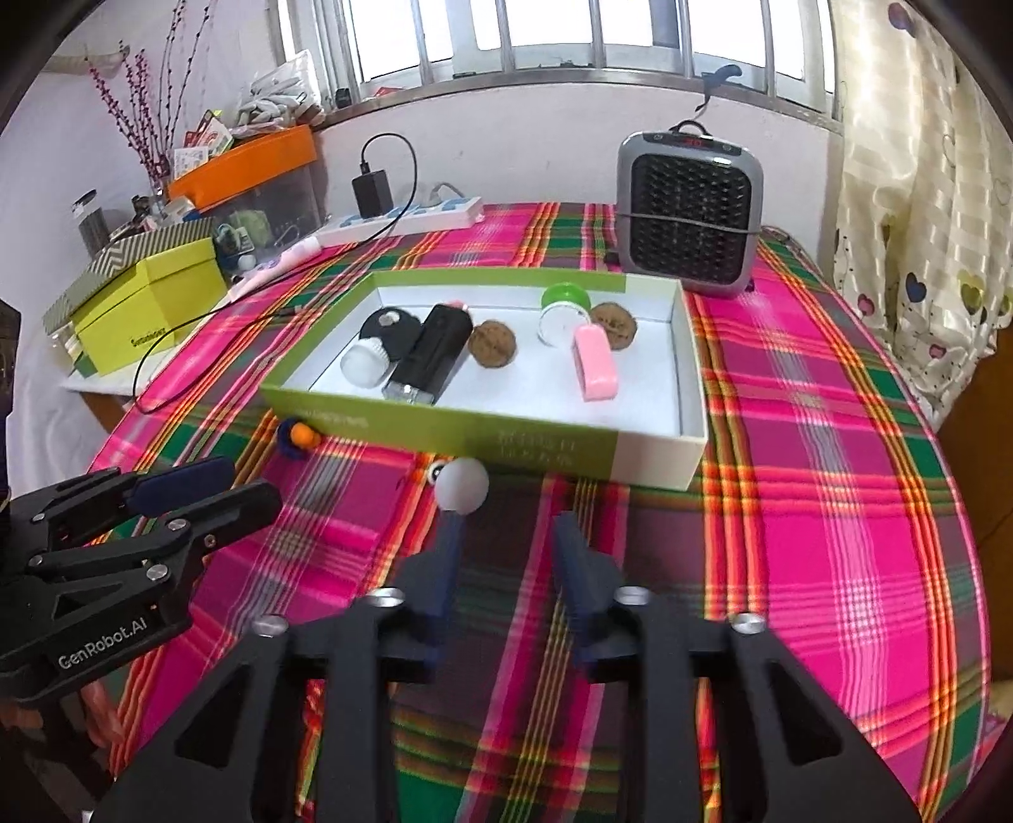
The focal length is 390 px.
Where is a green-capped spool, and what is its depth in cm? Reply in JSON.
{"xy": [564, 292], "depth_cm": 24.0}
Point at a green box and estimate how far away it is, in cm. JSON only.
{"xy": [606, 452], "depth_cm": 15.9}
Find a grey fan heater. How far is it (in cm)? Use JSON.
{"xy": [691, 192], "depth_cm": 22.5}
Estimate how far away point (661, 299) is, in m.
0.244
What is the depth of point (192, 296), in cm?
38.7
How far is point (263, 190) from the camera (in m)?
0.454
